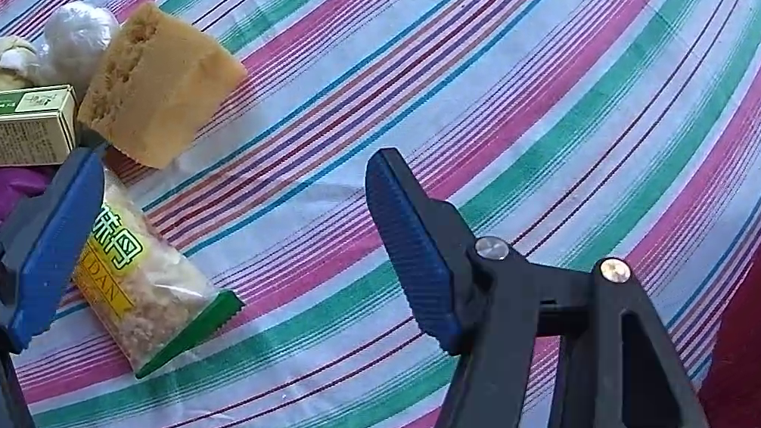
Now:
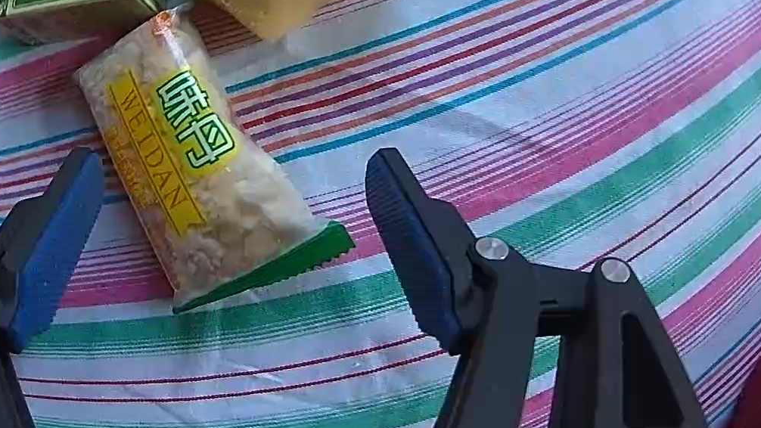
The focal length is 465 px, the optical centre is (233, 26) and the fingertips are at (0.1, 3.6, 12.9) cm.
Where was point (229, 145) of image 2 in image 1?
[138, 249]
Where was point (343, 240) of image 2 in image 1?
[235, 303]
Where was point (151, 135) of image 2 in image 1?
[89, 253]
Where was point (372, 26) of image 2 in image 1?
[240, 134]
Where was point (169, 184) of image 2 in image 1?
[106, 284]
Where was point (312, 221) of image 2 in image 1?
[211, 292]
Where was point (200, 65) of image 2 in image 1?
[114, 196]
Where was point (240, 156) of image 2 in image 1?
[149, 255]
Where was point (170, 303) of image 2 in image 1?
[132, 372]
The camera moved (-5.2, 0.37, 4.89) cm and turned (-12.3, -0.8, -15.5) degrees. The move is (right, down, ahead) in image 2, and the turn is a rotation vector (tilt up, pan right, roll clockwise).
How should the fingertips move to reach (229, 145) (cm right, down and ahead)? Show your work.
Match in image 1: (138, 249)
Lens distortion: too large to triangulate
Depth by eye ≈ 13.5 cm
Right of the camera = (x − centre x) × depth ÷ focal length = (229 − 233) × 13.5 ÷ 465 = -0.1 cm
Down from the camera = (y − centre y) × depth ÷ focal length = (145 − 26) × 13.5 ÷ 465 = 3.5 cm
From the fingertips = (right, down, depth) − fingertips = (-0.1, 3.5, 13.5) − (0.1, 3.6, 12.9) = (-0.2, -0.1, 0.6) cm
Would the fingertips close on that exact spot? maybe
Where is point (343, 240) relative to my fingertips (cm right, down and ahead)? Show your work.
Match in image 1: (235, 303)
Lens distortion: too large to triangulate
Depth by eye ≈ 12.2 cm
Right of the camera ≈ 3.2 cm
Down from the camera ≈ 6.2 cm
From the fingertips = (right, down, depth) − fingertips = (3.2, 6.2, 12.2) − (0.1, 3.6, 12.9) = (3.1, 2.6, -0.7) cm
Would the fingertips close on that exact spot? no
